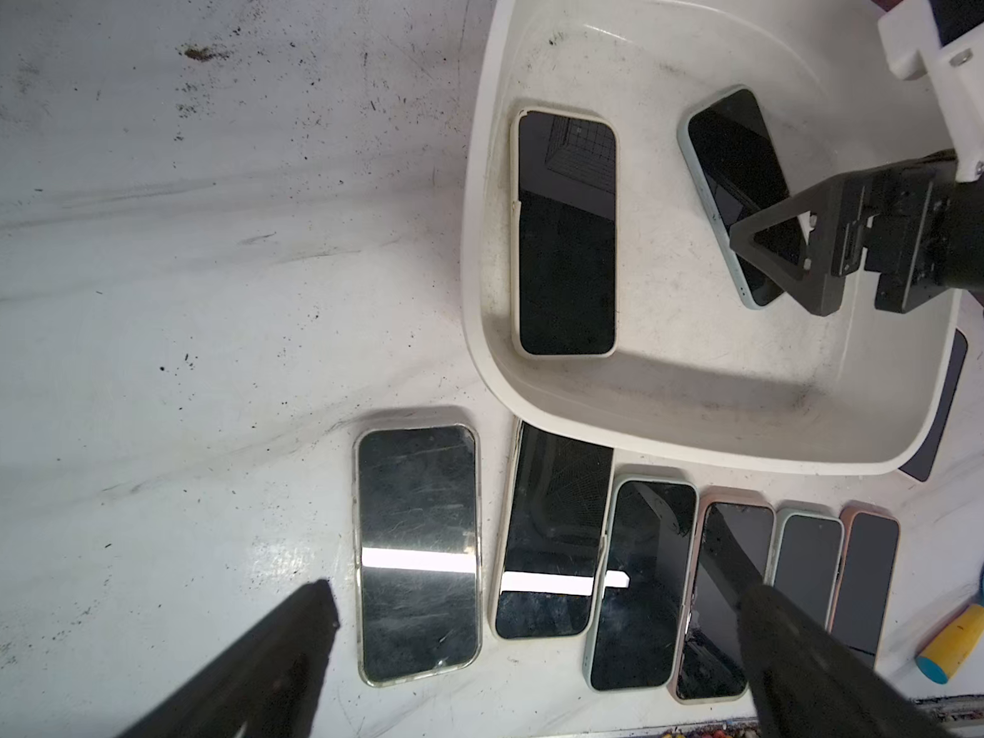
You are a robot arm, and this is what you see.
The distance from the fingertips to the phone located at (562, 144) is 26.7cm.
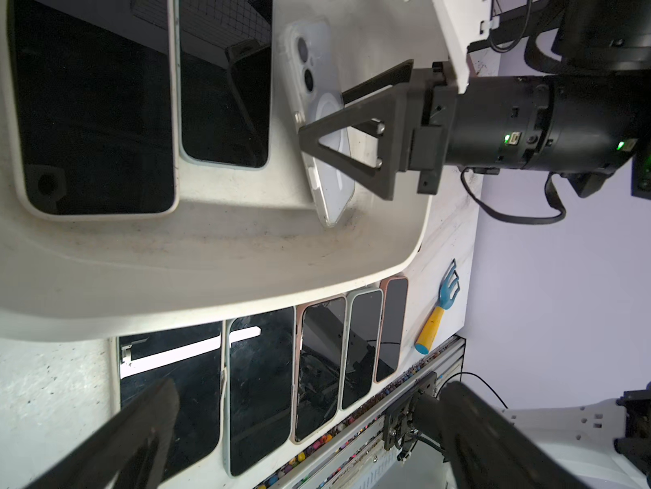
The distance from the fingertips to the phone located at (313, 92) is 22.1cm.
